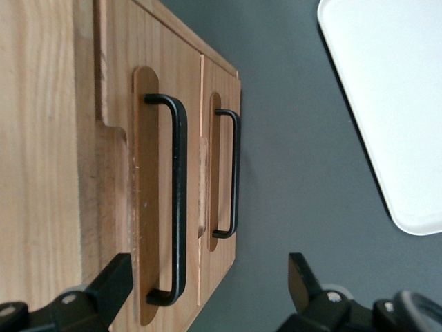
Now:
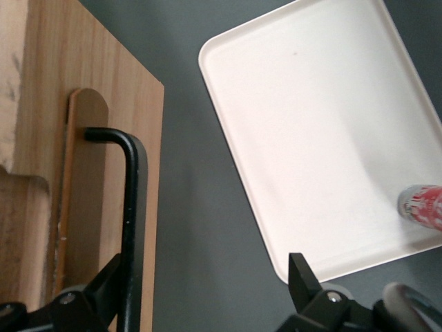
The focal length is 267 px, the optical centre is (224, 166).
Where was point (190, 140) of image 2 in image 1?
[306, 96]
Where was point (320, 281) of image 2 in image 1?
[440, 231]
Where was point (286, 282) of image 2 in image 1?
[405, 230]
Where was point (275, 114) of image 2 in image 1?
[401, 66]
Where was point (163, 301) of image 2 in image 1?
[278, 243]
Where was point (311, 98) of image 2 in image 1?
out of view
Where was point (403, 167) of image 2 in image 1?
out of view
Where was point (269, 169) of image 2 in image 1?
[390, 123]
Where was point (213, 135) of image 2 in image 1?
[330, 90]
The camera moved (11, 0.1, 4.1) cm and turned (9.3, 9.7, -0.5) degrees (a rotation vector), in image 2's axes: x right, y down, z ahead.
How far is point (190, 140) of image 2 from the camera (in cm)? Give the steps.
In image 1: (306, 96)
Lens distortion: small
Corrected for the turn = (306, 96) rotated by (-9.3, -9.7, 0.5) degrees = (257, 143)
Shift in x = 257 - 190 = 67 px
Pixels from centre = 257 - 224 = 33 px
Depth = (focal length · move right - pixels from centre · move ahead) / shift = (267 · 11 - 33 · 4.1) / 67 = (2937 - 135.3) / 67 = 2801.7 / 67 = 41.8 cm
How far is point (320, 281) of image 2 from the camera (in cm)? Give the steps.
In image 1: (440, 231)
Lens distortion: small
Corrected for the turn = (440, 231) rotated by (-9.3, -9.7, 0.5) degrees = (381, 271)
Shift in x = 381 - 320 = 61 px
Pixels from centre = 381 - 224 = 157 px
Depth = (focal length · move right - pixels from centre · move ahead) / shift = (267 · 11 - 157 · 4.1) / 61 = (2937 - 643.7) / 61 = 2293.3 / 61 = 37.6 cm
